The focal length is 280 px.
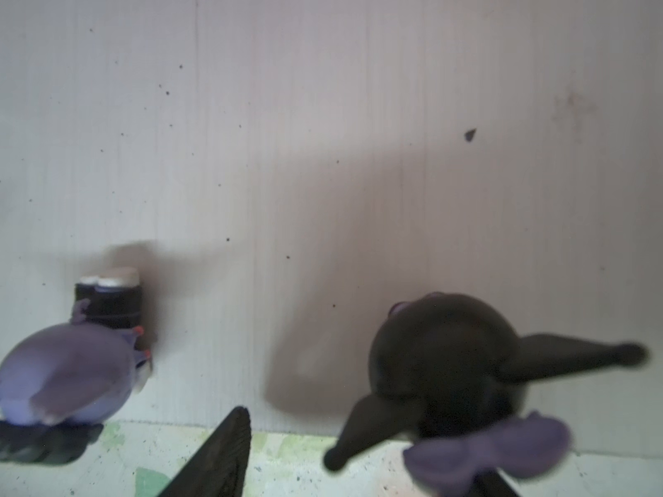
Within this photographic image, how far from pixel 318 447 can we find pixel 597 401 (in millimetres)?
140

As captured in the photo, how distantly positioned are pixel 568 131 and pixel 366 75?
72 millimetres

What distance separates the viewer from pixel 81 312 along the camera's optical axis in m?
0.095

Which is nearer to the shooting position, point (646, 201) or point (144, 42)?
point (646, 201)

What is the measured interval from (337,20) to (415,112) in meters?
0.044

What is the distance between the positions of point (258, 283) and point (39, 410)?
0.064 metres

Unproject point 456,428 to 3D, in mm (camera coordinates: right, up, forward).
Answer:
(29, -39, 61)

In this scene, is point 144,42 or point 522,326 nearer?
point 522,326

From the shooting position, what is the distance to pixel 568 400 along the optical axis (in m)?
0.091

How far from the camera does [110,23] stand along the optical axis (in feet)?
0.393

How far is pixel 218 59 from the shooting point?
4.43 inches

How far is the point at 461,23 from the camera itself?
0.333 ft

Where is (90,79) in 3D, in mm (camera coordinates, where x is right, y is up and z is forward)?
(-98, 65, 120)

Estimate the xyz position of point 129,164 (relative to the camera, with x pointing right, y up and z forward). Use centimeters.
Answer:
(-8.1, 3.1, 11.5)

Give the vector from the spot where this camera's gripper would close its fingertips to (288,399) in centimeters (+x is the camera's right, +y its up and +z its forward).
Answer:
(-1.7, 0.1, 1.2)

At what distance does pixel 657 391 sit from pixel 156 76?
20.9 cm

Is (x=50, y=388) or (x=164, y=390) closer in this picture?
(x=50, y=388)

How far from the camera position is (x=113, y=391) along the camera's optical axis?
0.087 metres

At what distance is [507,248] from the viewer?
0.096m

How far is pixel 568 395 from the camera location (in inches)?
3.58

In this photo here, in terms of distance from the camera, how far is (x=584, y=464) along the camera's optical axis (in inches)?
5.75

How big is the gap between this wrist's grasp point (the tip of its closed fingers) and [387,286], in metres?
0.047

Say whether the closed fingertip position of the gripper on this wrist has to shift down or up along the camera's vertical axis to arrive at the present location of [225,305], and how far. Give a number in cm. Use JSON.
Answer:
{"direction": "up", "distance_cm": 3.4}

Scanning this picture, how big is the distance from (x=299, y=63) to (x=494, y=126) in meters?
0.074

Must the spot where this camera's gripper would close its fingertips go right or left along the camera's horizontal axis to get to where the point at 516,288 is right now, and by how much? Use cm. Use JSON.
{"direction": "right", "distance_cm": 6.3}
